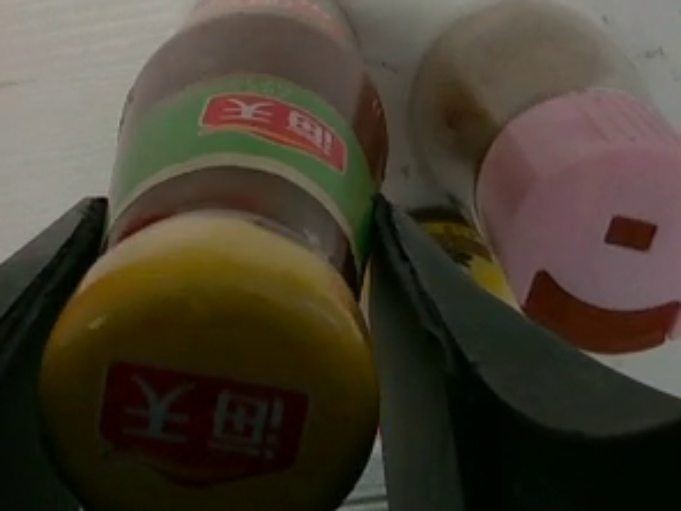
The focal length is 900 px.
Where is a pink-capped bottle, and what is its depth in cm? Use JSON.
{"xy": [608, 212], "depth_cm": 17.5}
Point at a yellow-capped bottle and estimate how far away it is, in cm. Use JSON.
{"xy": [242, 132], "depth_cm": 12.4}
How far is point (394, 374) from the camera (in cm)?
11.2
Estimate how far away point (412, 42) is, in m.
0.275
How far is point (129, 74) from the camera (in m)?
0.282
